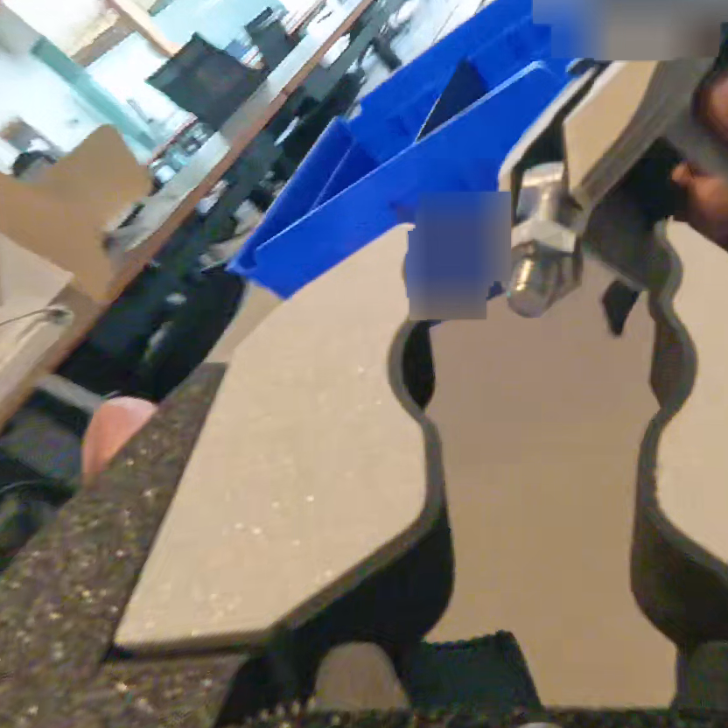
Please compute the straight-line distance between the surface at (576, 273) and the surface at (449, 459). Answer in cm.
23.3 cm or so.
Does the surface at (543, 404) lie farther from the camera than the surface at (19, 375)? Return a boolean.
false
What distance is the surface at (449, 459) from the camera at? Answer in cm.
It's 36.4 cm away.
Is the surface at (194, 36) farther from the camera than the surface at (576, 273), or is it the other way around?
The surface at (194, 36) is more distant.
